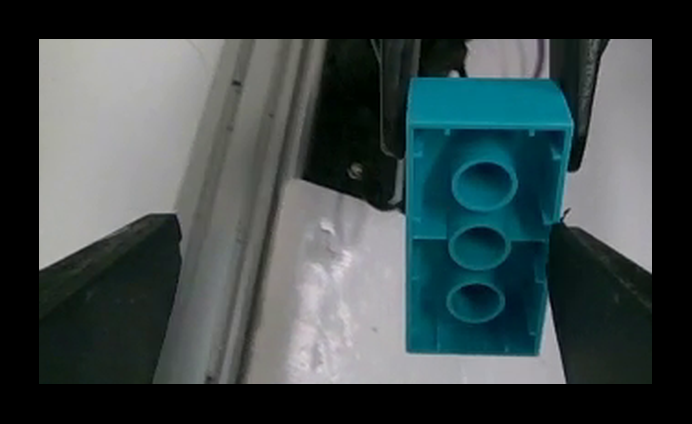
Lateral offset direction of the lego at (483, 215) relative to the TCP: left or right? Right.
